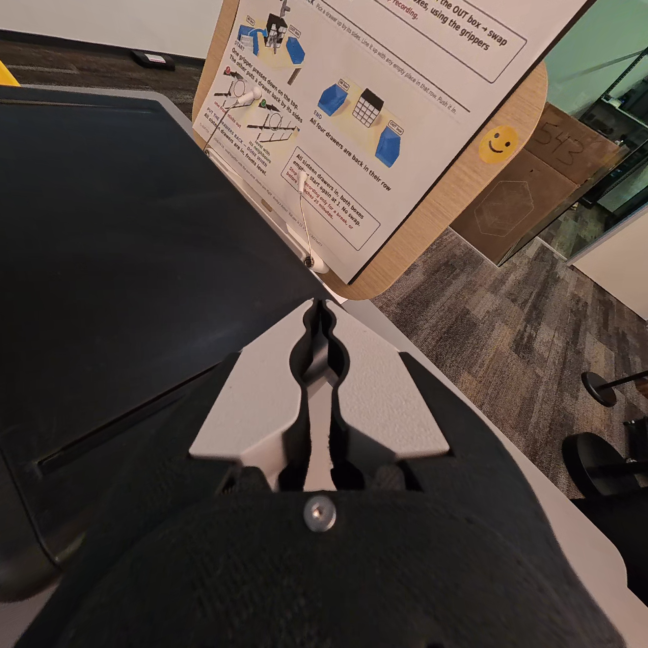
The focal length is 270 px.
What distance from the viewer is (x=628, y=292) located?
280.5cm

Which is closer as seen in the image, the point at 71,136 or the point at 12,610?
the point at 71,136

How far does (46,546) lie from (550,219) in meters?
2.68

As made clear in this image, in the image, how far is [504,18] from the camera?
0.615ft

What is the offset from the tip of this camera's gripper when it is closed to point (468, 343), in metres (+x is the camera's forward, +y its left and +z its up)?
(1.502, -0.882, -0.129)

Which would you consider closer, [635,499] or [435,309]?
[635,499]

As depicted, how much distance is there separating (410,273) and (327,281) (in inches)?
65.69

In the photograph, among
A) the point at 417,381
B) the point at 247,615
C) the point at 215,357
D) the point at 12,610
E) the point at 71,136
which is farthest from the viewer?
the point at 12,610

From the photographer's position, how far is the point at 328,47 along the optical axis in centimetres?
24.4

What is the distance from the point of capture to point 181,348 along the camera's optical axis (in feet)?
0.39

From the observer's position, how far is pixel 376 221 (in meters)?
0.26

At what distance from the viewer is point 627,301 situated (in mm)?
2840

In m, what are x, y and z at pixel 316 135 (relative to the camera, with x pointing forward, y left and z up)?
(0.271, 0.007, 0.187)

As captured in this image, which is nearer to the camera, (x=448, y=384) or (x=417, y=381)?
(x=417, y=381)

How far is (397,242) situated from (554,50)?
22.183 ft

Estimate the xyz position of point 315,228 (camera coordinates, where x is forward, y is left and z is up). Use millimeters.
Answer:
(292, 10, 103)

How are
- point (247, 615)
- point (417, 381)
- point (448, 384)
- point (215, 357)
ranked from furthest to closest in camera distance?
point (448, 384) > point (215, 357) > point (417, 381) > point (247, 615)

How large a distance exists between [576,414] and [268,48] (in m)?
2.23

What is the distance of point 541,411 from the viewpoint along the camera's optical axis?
1542 millimetres

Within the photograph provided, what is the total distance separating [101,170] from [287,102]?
20.5 cm

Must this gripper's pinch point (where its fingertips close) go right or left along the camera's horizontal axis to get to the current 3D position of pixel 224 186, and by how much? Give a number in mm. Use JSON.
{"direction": "left", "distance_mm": 67}

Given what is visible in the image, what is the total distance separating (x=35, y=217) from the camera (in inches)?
5.05

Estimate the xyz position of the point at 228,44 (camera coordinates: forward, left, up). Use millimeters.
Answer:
(298, 105, 307)

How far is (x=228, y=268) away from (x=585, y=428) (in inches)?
87.95

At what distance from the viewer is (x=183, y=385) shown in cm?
11.2

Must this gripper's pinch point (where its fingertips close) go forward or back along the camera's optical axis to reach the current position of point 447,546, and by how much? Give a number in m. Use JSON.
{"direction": "back", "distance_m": 0.107}

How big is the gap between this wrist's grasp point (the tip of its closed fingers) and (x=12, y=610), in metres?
0.31
